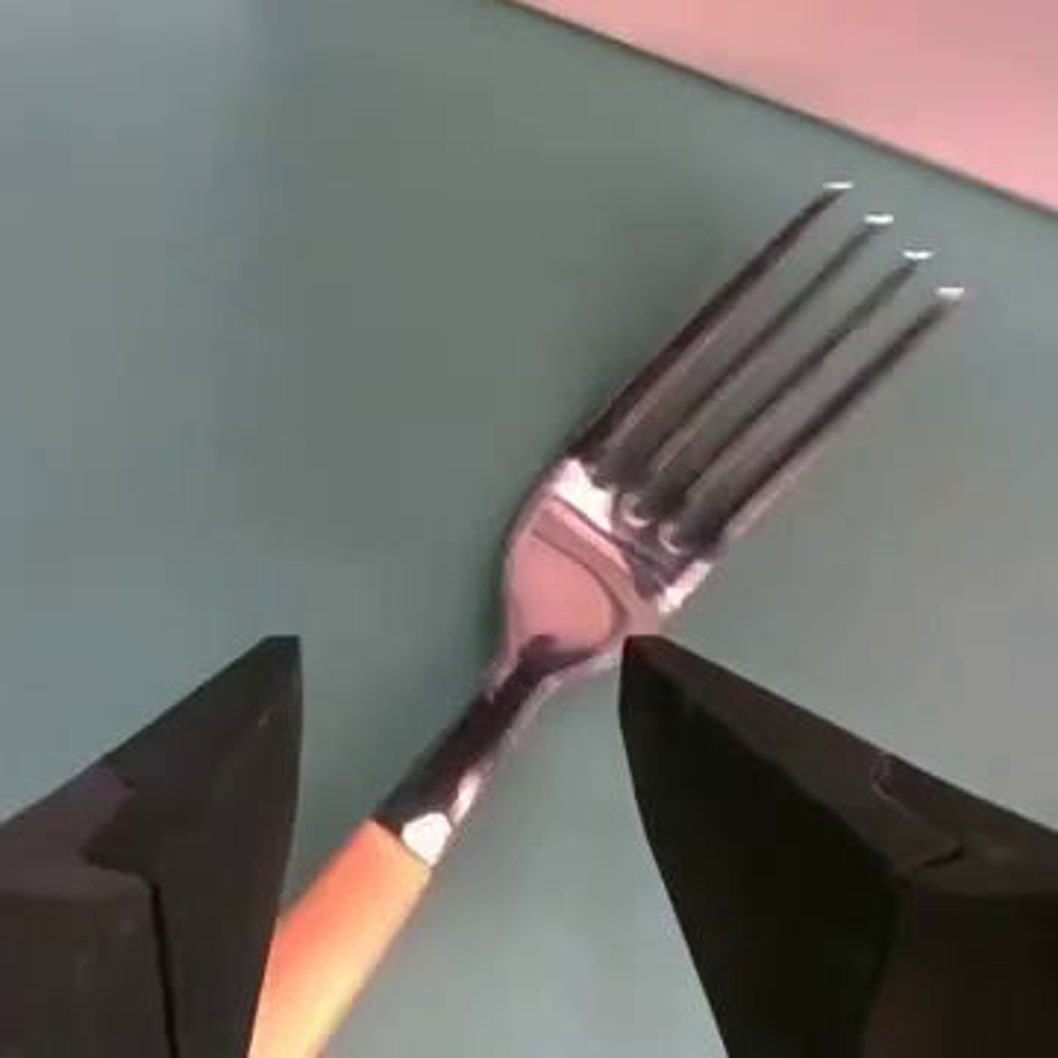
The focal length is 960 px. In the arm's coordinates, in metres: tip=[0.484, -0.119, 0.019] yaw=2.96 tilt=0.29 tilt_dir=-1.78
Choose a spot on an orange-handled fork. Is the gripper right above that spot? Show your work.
Orange-handled fork: pixel (621, 601)
Spot straight below the gripper: (474, 652)
Error right in the image: about 0.019 m
Error up in the image: about 0.007 m
Image right, in the arm's axes = (cos(yaw), sin(yaw)) = (cos(2.96), sin(2.96)) = (-0.984, 0.181)
Image up, in the arm's axes = (-sin(yaw), cos(yaw)) = (-0.181, -0.984)
Move = error right * image right + error up * image up = 0.019 * (-0.984, 0.181) + 0.007 * (-0.181, -0.984) = (-0.020, -0.003) m
New position = tip + move = (0.484, -0.119) + (-0.020, -0.003) = (0.464, -0.122) m
Length of the move = sqrt((-0.020)^2 + (-0.003)^2) = 0.02022 m
Lined up (within 0.02 m)? 0.02022 >= 0.02, so no
